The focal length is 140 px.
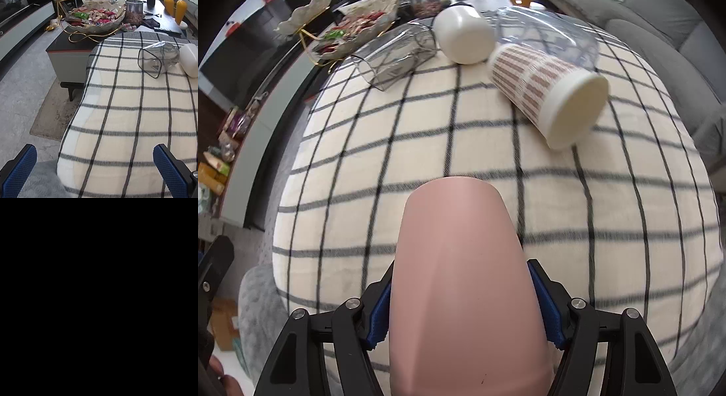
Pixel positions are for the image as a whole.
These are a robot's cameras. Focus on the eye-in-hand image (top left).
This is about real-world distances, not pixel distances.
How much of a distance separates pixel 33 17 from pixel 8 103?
1.198 m

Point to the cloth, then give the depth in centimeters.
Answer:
(131, 121), 24.5 centimeters

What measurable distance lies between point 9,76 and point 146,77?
1385 millimetres

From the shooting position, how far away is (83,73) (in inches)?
26.92

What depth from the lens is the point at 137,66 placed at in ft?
1.104

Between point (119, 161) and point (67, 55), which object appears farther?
point (67, 55)

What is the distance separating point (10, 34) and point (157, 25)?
4.577 ft

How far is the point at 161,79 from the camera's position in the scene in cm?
30.2

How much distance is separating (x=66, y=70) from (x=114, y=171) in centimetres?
58.8

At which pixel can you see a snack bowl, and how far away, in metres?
(96, 18), 0.572 metres

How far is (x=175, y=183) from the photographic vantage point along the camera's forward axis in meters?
0.066

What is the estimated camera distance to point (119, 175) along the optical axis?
0.190 metres

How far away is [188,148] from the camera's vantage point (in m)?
0.200

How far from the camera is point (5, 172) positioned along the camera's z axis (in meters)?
0.062

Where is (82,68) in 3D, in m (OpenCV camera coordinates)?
(-0.077, -0.145, 0.657)

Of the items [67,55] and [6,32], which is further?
[6,32]

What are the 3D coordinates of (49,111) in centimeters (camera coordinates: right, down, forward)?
(-33.2, 7.9, 90.2)

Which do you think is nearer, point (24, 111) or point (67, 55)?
point (67, 55)

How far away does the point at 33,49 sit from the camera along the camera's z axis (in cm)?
151.1
